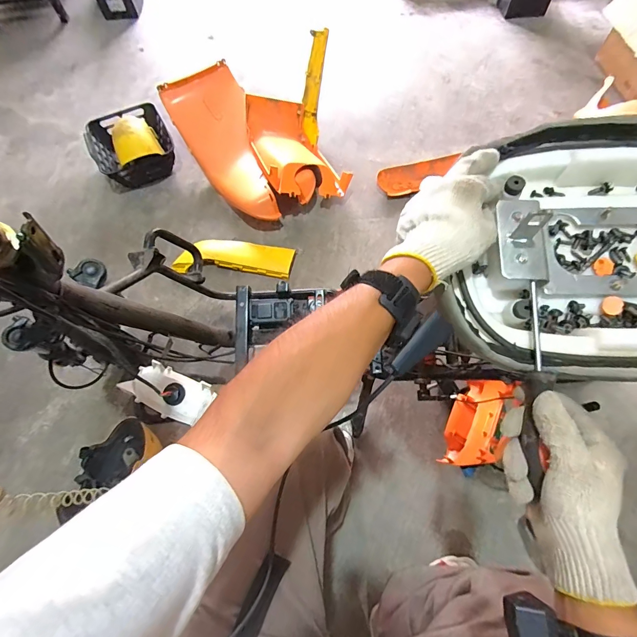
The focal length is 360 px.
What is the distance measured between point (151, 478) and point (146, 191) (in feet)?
4.346

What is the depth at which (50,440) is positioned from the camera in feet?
3.212

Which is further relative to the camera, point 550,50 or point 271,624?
point 550,50

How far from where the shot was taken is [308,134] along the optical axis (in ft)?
4.481

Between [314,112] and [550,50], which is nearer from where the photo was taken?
[314,112]

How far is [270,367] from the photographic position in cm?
25.2

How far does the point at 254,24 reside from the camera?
5.610 ft

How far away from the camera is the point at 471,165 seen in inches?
14.76

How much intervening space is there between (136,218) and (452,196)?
4.012 ft

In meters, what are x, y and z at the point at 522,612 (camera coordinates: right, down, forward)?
(0.160, 0.231, 0.279)

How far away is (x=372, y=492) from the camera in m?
0.876

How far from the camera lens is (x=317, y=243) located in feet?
3.908

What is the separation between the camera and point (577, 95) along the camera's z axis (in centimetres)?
144.4

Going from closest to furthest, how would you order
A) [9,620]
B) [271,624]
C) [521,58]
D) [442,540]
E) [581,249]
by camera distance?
[9,620]
[581,249]
[271,624]
[442,540]
[521,58]

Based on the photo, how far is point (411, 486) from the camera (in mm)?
885

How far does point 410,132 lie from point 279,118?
522 millimetres

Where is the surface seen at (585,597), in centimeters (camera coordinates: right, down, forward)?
(20.4, 21.4, 27.3)

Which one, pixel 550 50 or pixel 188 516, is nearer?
pixel 188 516

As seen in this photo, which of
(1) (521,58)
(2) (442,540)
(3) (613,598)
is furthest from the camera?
(1) (521,58)

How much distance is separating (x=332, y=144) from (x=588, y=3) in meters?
1.569

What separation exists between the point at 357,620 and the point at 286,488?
1.816 feet

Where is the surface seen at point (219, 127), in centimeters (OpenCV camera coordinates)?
(-35.8, -68.9, 128.5)

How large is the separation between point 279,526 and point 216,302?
2.590ft
